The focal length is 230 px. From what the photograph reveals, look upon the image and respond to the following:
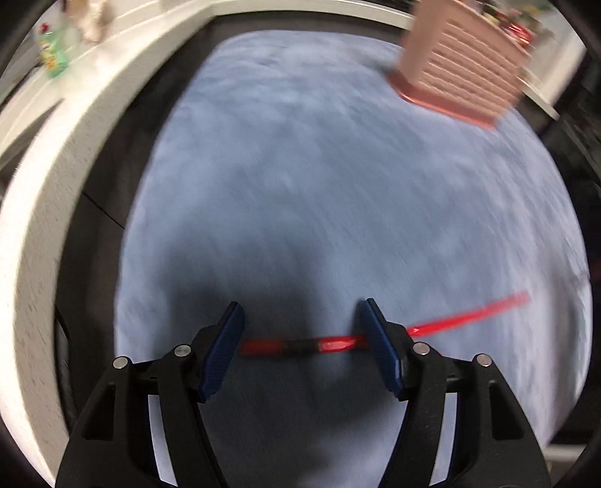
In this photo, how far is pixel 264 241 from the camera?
12.9 cm

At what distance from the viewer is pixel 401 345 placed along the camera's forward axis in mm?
77

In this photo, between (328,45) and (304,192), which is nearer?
(304,192)

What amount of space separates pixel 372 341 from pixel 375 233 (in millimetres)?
66

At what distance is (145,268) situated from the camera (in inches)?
4.63

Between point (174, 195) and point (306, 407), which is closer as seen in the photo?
point (306, 407)

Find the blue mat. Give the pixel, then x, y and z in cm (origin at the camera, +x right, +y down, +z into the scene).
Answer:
(319, 169), at (1.2, -5.0, 15.0)

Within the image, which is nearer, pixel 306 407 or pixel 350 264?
pixel 306 407

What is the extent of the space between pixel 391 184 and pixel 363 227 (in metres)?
0.044

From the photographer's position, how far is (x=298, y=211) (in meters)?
0.137

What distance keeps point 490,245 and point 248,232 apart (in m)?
0.187

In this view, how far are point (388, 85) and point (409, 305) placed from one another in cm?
24.2

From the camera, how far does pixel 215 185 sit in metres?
0.140

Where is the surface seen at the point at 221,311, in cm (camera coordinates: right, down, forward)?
(-4.3, 3.6, 11.4)

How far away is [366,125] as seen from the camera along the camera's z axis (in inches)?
6.83

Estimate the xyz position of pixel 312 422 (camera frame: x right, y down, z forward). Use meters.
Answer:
(0.006, 0.095, 0.095)

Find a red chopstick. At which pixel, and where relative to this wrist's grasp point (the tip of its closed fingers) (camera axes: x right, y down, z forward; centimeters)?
(465, 314), offset (11.2, 1.3, -0.9)

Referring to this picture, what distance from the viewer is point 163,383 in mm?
54

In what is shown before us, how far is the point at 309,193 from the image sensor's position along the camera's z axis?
0.467 ft

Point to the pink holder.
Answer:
(462, 71)
